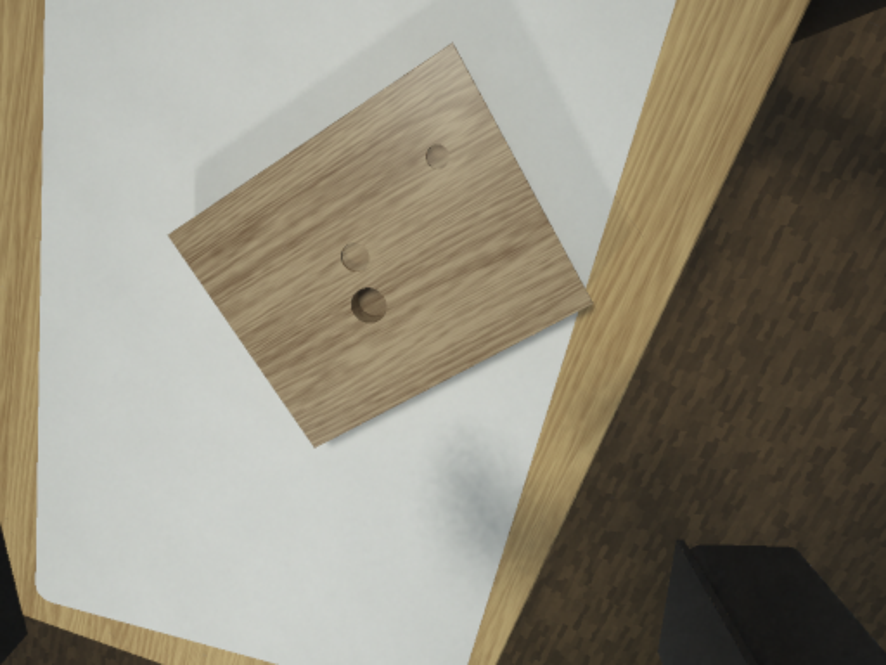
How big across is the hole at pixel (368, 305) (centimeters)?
approximately 2.4 cm
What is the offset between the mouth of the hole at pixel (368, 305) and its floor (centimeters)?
approximately 2.0 cm
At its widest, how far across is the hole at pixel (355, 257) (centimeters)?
approximately 1.9 cm
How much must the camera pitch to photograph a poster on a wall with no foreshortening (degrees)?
approximately 72°
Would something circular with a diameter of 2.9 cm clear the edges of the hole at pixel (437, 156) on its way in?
nope
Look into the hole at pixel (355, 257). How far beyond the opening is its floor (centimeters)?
approximately 0.4 cm
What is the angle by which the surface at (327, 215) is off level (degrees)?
approximately 0°
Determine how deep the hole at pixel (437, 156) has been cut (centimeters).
approximately 0.5 cm
